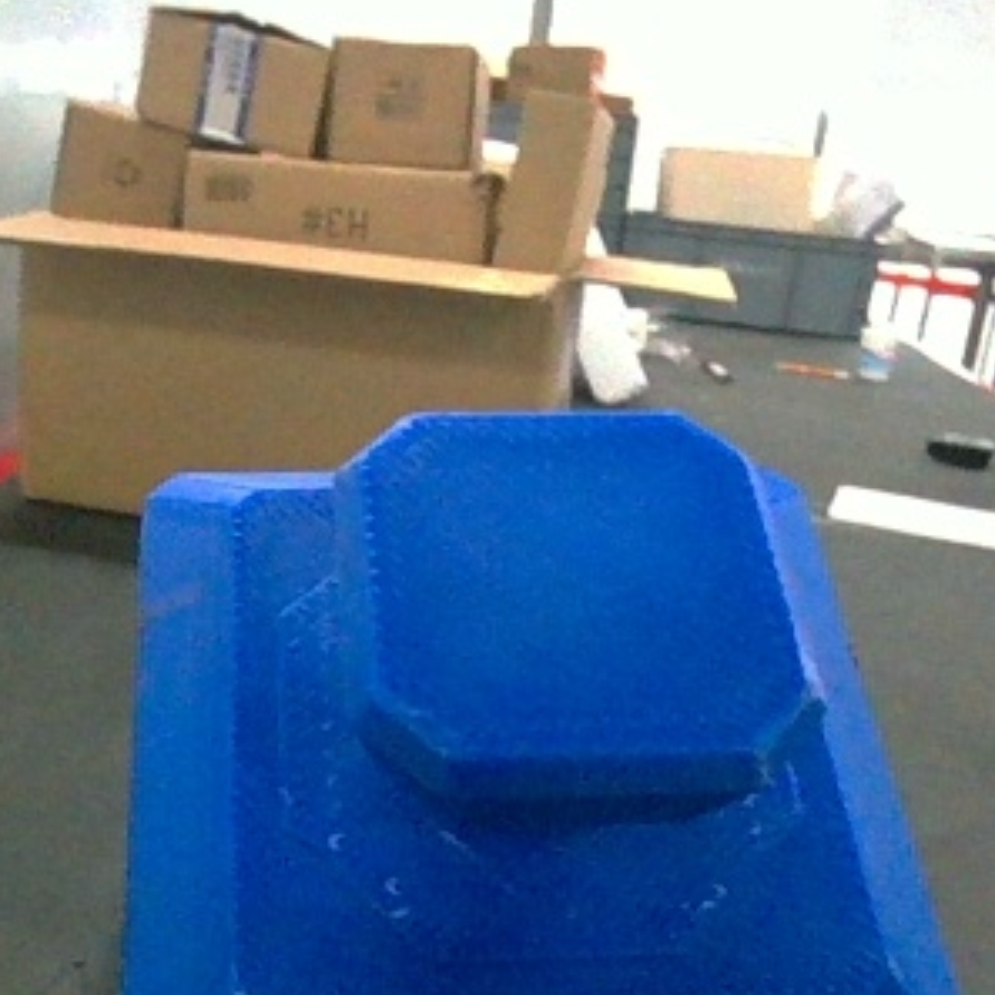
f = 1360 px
More than 4 cm wide: is that true of the cardboard box seen at (239, 82)? Return a boolean.

true

What length does the cardboard box seen at (239, 82) have? [cm]

15.3

In terms of depth, which comes first from the camera: the small blue block seen at (544, 989) or the cardboard box seen at (239, 82)?

small blue block

